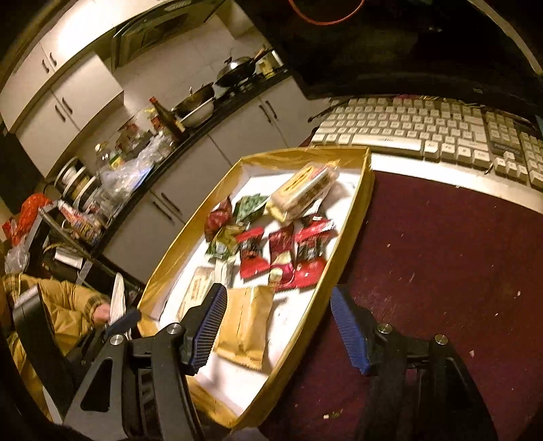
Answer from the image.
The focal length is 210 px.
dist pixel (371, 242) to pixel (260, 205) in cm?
Straight line: 13.8 cm.
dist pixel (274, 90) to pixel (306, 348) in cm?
Straight line: 129.8 cm.
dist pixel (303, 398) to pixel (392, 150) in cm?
Straight line: 29.4 cm.
